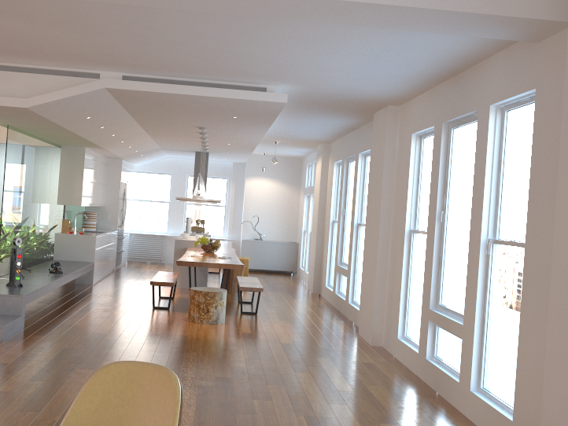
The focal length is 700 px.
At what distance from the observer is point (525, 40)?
444cm

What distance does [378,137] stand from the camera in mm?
8190

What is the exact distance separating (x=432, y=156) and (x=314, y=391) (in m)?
2.43

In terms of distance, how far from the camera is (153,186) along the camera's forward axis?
661 inches

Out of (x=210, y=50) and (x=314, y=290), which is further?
(x=314, y=290)

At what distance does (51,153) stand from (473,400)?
26.2 feet

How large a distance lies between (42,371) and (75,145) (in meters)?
6.31

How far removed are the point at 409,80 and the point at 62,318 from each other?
4.80 meters

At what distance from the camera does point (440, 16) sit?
13.2 feet

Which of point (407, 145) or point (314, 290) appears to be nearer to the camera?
point (407, 145)

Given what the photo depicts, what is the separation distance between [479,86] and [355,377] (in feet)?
8.97

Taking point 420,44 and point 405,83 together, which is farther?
point 405,83

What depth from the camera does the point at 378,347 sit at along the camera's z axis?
777cm

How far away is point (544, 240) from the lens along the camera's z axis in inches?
166

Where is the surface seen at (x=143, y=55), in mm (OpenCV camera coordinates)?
(-1221, -1372, 6039)

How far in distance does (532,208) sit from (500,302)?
87cm

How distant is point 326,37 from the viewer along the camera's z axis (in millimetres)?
5003

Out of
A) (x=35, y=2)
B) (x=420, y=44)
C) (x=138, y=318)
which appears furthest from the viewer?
(x=138, y=318)

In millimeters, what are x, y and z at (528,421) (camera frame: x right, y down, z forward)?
(1478, 1264, 4257)

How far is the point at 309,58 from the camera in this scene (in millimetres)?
5728

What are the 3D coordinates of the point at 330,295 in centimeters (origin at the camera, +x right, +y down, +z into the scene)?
(75, 135, 1146)

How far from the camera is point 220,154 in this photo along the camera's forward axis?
1446cm

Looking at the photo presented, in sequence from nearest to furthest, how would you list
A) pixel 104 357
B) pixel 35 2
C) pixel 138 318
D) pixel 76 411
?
pixel 76 411
pixel 35 2
pixel 104 357
pixel 138 318
